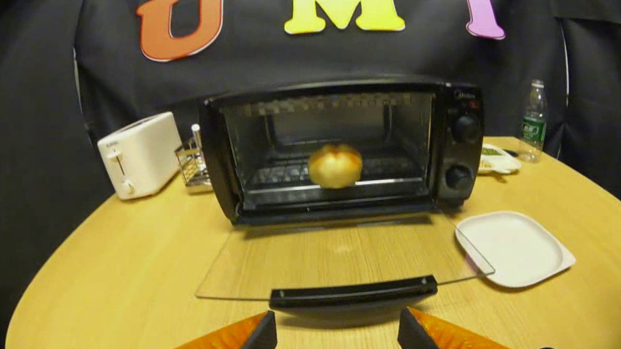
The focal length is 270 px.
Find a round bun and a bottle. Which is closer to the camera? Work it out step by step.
Round bun: pixel (334, 163), depth ≈ 30.8 cm
Bottle: pixel (535, 102), depth ≈ 43.0 cm
Depths: 30.8 < 43.0
Answer: round bun
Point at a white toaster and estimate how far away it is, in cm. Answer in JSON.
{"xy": [137, 148], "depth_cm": 39.3}
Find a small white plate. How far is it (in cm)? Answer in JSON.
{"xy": [505, 238], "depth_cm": 28.0}
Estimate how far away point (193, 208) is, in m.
0.391
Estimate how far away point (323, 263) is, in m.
0.276
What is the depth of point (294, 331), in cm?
20.4
